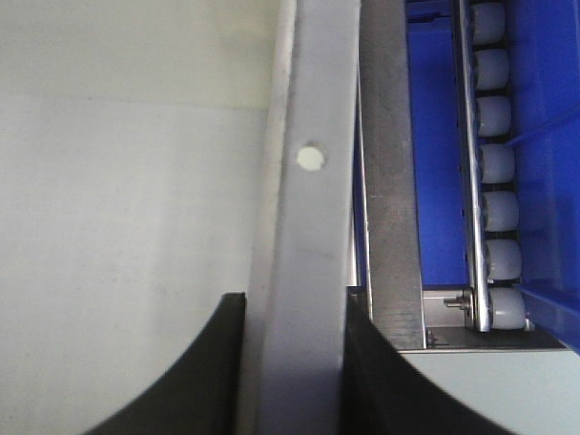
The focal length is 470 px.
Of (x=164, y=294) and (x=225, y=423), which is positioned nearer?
(x=225, y=423)

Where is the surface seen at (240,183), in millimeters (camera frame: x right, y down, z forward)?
(-33, -23, 320)

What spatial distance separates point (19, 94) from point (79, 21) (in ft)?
0.434

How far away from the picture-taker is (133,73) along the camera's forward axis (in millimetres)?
284

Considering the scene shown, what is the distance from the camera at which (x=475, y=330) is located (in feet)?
1.110

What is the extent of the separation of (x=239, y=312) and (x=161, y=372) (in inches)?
8.26

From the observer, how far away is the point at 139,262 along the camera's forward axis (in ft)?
1.018

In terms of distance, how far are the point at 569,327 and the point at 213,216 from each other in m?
0.217

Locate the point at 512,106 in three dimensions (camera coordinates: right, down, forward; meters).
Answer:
(0.163, -0.082, 0.352)

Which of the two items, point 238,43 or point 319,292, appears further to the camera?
point 238,43

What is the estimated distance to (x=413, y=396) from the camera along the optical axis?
0.251ft

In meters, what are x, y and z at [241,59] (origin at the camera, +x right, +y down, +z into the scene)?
(-0.026, -0.084, 0.252)

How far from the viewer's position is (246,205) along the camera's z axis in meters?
0.319

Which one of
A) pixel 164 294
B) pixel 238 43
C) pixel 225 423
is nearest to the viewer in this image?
pixel 225 423

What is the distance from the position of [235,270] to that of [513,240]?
205 mm

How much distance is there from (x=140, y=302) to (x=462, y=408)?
26.2 centimetres

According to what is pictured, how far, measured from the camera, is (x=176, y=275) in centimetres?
30.8

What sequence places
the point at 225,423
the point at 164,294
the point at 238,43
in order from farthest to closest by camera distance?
1. the point at 164,294
2. the point at 238,43
3. the point at 225,423

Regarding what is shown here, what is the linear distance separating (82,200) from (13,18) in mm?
124

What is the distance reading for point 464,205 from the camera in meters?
0.344

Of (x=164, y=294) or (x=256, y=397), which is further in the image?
(x=164, y=294)

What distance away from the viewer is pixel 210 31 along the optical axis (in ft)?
0.741

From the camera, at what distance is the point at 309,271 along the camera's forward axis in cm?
9.0
